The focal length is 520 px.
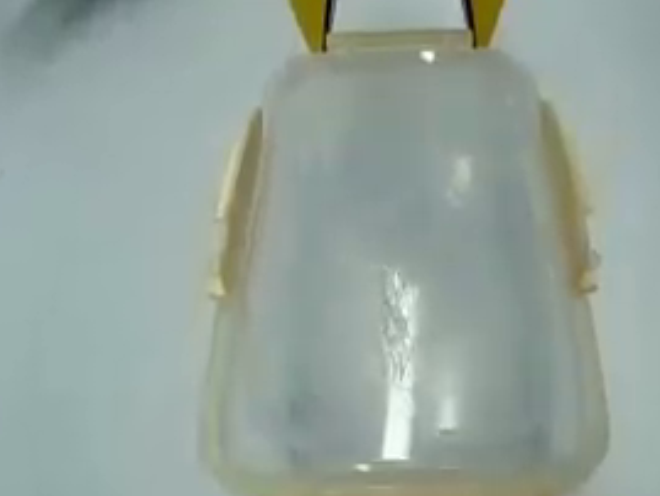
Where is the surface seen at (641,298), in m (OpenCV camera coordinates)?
(0.150, 0.024, 0.220)

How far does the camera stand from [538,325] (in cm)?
17.8

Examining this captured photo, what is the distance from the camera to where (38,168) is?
384 mm

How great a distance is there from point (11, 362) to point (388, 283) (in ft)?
0.854

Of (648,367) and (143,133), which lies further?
(143,133)

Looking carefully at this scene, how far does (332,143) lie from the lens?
8.76 inches

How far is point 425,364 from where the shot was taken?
0.178m

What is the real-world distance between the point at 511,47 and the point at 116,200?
29.2 centimetres

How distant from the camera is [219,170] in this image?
32.4cm

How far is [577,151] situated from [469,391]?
0.176 meters

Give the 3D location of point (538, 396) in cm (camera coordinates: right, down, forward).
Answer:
(7.2, 5.2, 16.6)

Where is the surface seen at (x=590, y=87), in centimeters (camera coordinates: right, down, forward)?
(16.6, -10.8, 29.8)

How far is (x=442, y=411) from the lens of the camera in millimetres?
169

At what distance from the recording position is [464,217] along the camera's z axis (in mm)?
199

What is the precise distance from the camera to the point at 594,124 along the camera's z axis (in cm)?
28.1

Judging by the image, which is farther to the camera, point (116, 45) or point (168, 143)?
point (116, 45)

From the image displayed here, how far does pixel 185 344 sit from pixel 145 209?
0.104 meters

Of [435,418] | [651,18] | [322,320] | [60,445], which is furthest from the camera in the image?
[651,18]

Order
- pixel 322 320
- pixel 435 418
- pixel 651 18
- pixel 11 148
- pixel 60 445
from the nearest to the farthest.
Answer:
pixel 435 418 < pixel 322 320 < pixel 60 445 < pixel 651 18 < pixel 11 148

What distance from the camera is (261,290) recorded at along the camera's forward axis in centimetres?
20.2

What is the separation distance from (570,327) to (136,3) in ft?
1.760

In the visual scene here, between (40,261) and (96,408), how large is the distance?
5.02 inches
